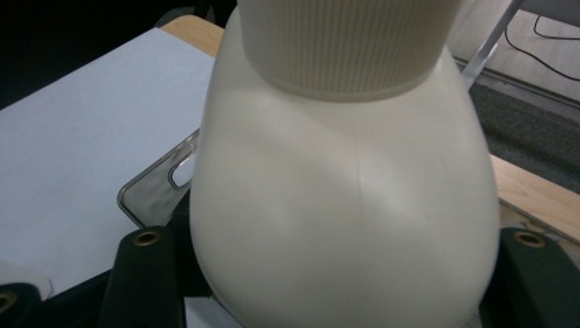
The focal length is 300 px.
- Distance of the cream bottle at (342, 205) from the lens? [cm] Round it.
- ~6 centimetres.
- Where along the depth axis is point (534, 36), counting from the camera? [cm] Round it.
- ~152 centimetres.
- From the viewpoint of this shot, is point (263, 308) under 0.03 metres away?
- No.
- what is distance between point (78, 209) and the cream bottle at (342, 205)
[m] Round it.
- ~0.29 metres.
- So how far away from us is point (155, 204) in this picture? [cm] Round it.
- ~20 centimetres.
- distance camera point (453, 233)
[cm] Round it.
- ~6 centimetres.
